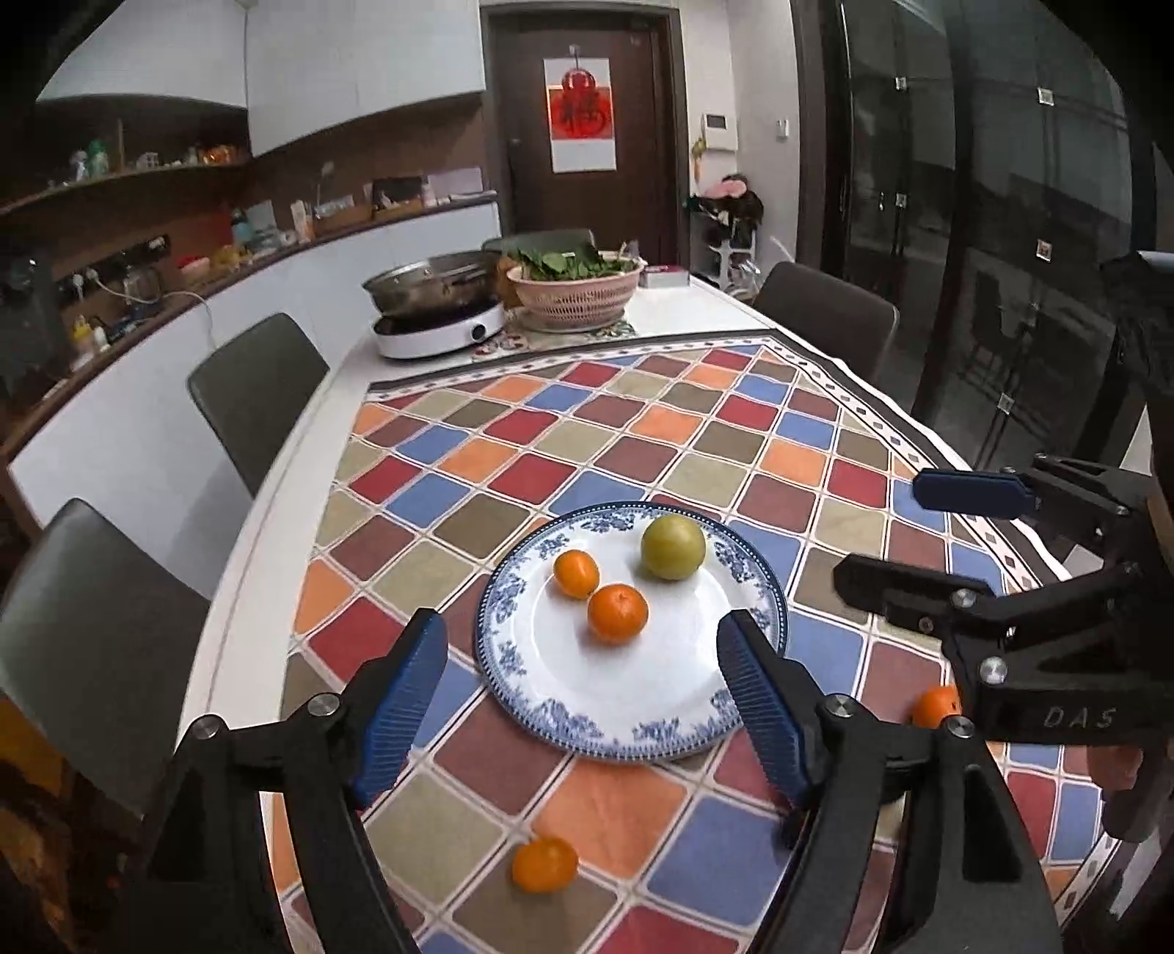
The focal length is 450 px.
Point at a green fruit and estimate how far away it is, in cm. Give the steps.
Pixel: (673, 547)
Edges: (671, 582), (675, 512)
Span in the image = √((675 − 671)² + (582 − 512)²) = 70 px
True span ≈ 5.1 cm
Distance = focal length × true span ÷ span in the image = 450 × 5.1 ÷ 70 = 32.8 cm
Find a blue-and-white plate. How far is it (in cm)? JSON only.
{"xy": [624, 704], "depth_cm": 25.9}
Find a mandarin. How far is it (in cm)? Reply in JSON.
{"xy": [544, 864], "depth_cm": 16.9}
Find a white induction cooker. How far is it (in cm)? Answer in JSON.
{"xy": [442, 322], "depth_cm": 68.8}
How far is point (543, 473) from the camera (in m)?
0.452
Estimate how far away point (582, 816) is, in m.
0.209
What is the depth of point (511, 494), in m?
0.430
